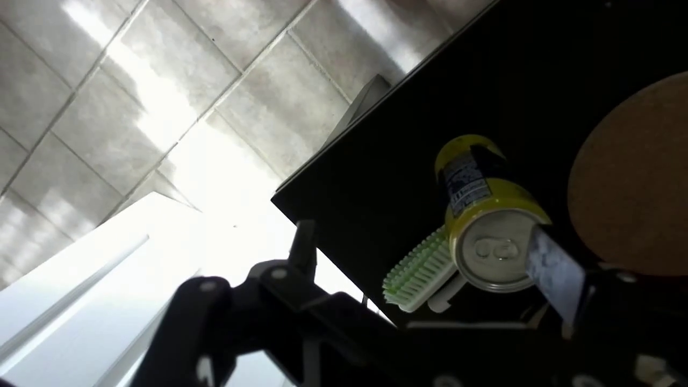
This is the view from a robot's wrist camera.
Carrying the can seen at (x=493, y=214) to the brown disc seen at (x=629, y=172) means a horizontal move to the right in the frame.
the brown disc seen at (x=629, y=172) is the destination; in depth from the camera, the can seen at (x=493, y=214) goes farther
